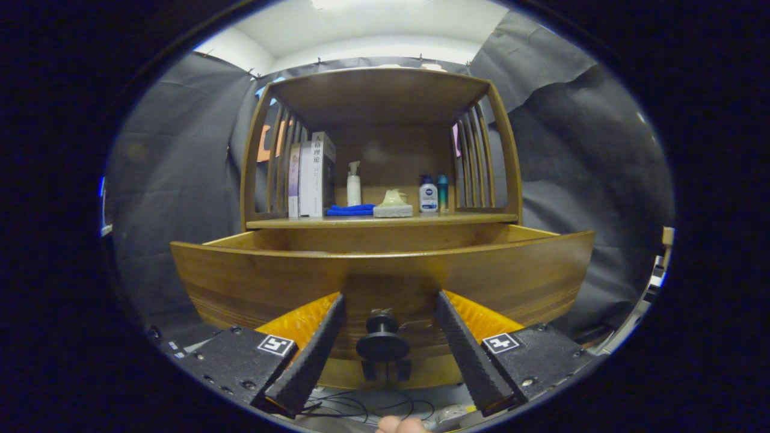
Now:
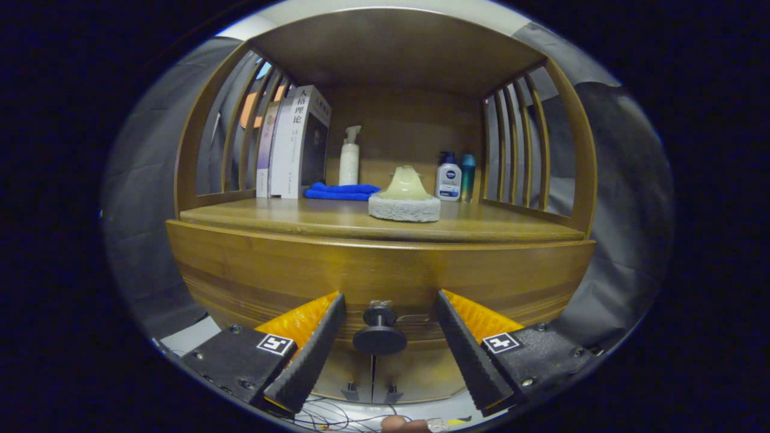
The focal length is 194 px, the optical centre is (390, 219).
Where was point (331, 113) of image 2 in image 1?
[336, 151]
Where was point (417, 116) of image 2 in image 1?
[400, 149]
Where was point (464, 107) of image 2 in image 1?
[436, 137]
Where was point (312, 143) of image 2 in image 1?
[327, 176]
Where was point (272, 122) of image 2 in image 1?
[297, 161]
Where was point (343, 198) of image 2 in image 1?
[355, 214]
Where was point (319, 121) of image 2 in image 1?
[329, 159]
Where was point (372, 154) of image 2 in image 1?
[370, 182]
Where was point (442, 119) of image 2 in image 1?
[419, 149]
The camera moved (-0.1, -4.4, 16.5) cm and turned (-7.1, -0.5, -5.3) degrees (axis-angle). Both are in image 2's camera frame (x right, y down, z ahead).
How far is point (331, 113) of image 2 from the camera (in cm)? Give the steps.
Match in image 1: (336, 151)
Lens distortion: too large to triangulate
Depth ~ 43.9 cm
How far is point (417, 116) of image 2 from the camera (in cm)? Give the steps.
Match in image 1: (400, 149)
Lens distortion: too large to triangulate
Depth ~ 45.0 cm
